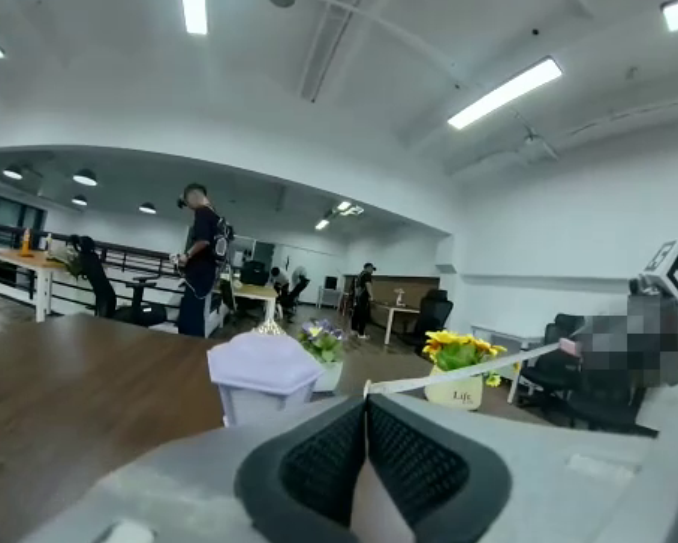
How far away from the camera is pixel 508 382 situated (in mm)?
2271

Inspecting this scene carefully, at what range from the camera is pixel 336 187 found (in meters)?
2.744

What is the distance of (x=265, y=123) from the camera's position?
2439 mm

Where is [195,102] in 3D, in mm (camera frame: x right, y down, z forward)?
(-1770, -2051, 2143)

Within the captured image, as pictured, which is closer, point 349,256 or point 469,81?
point 469,81

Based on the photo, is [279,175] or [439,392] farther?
[279,175]

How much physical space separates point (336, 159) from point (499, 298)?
9.291ft

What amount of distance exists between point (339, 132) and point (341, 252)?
3063mm

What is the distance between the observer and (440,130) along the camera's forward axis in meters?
2.411

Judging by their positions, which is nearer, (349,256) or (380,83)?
(380,83)

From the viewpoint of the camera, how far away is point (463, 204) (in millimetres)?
3286

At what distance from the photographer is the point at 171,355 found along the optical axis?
467 mm

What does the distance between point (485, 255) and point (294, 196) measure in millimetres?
4258

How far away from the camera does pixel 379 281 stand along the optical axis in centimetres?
548.1

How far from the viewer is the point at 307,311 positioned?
5315 millimetres

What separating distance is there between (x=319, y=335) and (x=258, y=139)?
279.7cm

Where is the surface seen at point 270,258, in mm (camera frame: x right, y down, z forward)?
(-1605, -316, 5156)
